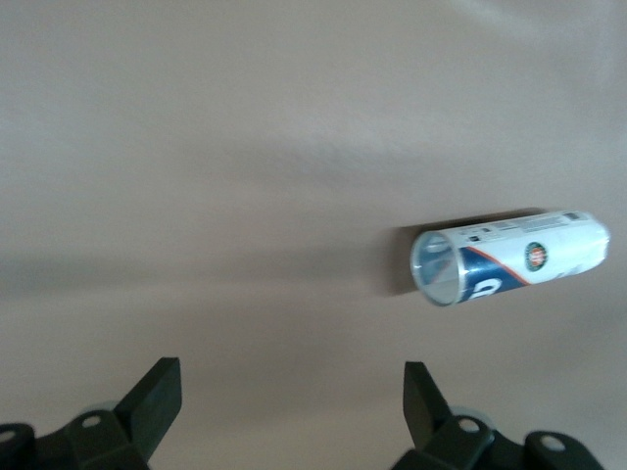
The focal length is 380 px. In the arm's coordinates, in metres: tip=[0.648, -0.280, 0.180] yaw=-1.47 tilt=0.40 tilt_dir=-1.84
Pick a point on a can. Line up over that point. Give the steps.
Can: pixel (473, 261)
Where the gripper would land: (225, 266)
Offset right in the picture ≈ 0.217 m
Offset up in the picture ≈ -0.006 m
Picture right, in the arm's axes = (cos(yaw), sin(yaw)) = (cos(-1.47), sin(-1.47)) = (0.101, -0.995)
Picture up, in the arm's axes = (-sin(yaw), cos(yaw)) = (0.995, 0.101)
Move = offset right × picture right + offset up × picture up = 0.217 × (0.101, -0.995) + (-0.006) × (0.995, 0.101) = (0.016, -0.217) m
Goal = tip + move = (0.648, -0.280) + (0.016, -0.217) = (0.664, -0.497) m
Length of the move = √(0.016² + (-0.217)²) = 0.218 m
Already lined up (within 0.02 m)? 0.218 ≥ 0.02, so no
